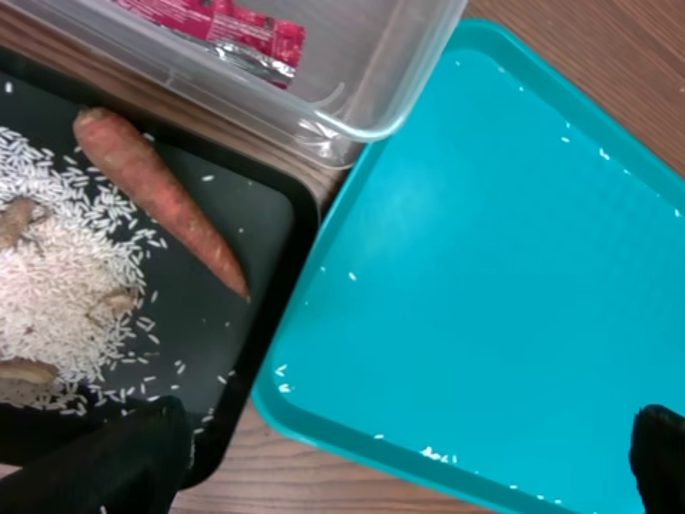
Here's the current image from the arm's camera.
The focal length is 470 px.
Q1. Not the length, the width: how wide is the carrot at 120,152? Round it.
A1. 2 cm

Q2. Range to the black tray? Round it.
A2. 28 cm

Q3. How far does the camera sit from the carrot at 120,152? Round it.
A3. 23 cm

